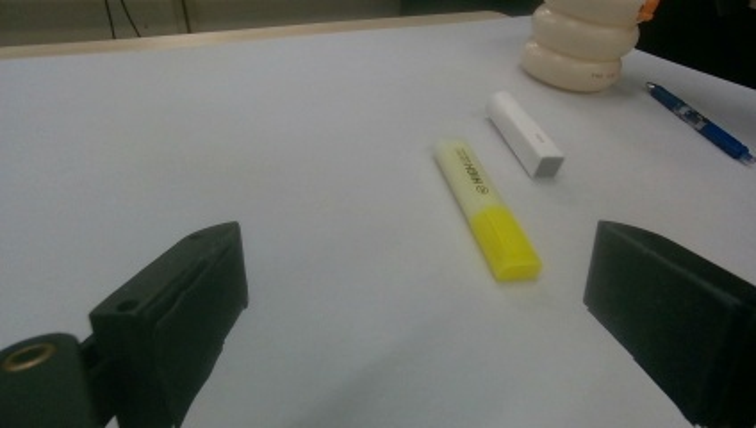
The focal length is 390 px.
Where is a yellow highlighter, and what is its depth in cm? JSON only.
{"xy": [510, 254], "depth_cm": 19.2}
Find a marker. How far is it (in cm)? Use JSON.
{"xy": [726, 141], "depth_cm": 33.0}
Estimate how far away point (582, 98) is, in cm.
38.6
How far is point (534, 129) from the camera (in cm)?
27.9
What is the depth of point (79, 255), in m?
0.180
